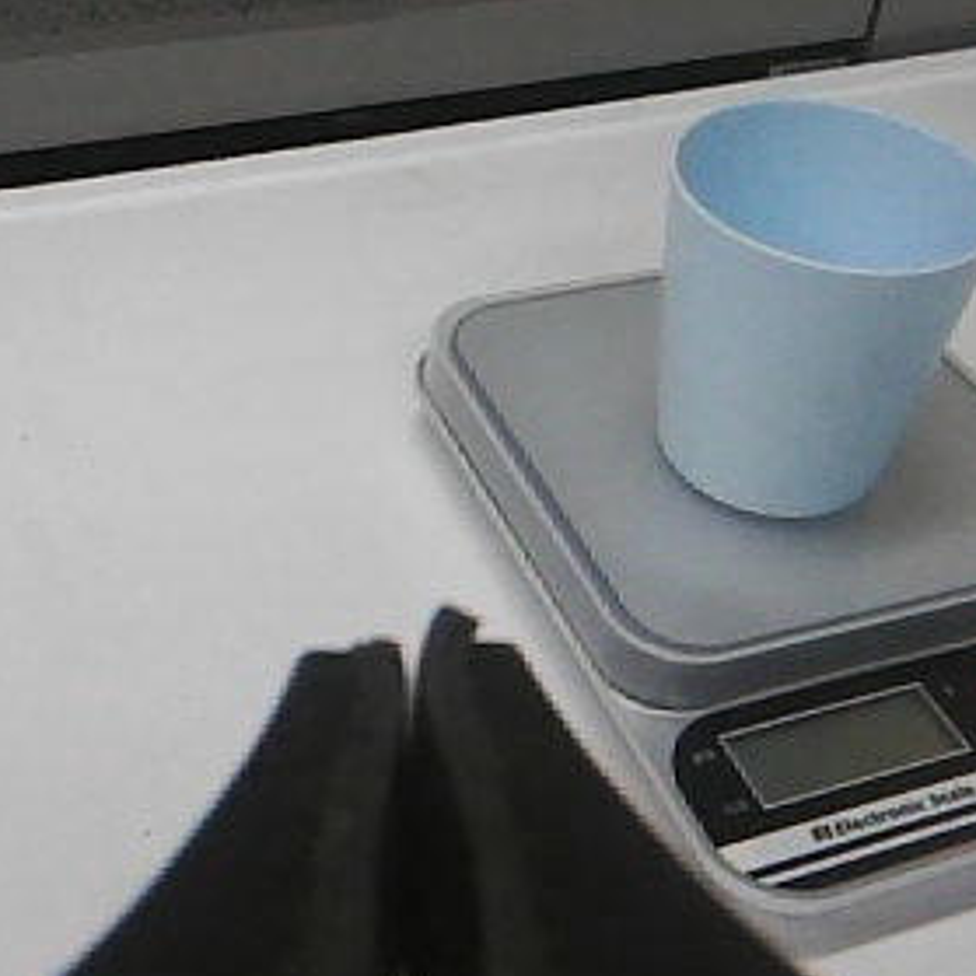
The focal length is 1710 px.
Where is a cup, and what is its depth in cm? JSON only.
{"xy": [834, 232], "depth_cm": 43.0}
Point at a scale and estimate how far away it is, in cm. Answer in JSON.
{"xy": [911, 704], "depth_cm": 39.7}
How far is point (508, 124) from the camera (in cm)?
65.2
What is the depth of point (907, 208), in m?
0.42
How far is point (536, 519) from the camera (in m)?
0.42
